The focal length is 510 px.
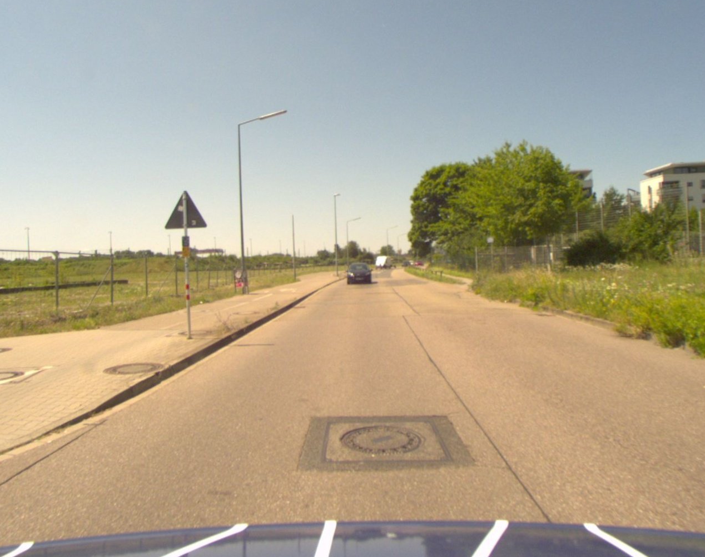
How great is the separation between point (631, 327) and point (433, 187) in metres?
57.8

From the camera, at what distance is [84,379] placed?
687 centimetres

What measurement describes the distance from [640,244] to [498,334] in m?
20.4

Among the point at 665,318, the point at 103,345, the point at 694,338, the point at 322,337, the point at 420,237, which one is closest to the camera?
the point at 694,338

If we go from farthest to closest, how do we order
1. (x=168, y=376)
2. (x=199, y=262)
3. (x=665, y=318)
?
(x=199, y=262), (x=665, y=318), (x=168, y=376)

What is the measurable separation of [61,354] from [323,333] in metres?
5.35

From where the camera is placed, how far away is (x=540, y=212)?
25.7 m

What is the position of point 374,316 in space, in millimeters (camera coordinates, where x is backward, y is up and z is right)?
(-14865, -1100, 596)

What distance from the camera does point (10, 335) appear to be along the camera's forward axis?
10.8 metres

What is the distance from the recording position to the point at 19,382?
6913mm

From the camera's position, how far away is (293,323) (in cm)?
1399

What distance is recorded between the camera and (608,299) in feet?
38.4

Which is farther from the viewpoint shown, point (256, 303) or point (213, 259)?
point (213, 259)

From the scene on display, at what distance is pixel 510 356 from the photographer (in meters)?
8.63

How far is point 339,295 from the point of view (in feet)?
81.1

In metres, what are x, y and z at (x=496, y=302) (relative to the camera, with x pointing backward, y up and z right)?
(-18.34, -0.84, 5.10)

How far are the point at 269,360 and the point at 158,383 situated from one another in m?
2.31

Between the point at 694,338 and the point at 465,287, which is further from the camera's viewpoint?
the point at 465,287

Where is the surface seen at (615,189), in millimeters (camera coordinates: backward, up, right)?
(-79525, 13675, 40293)

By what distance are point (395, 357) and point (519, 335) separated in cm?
351

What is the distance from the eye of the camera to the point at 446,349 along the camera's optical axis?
9.14 meters

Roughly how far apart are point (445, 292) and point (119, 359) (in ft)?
57.3

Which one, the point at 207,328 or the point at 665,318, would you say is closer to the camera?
the point at 665,318
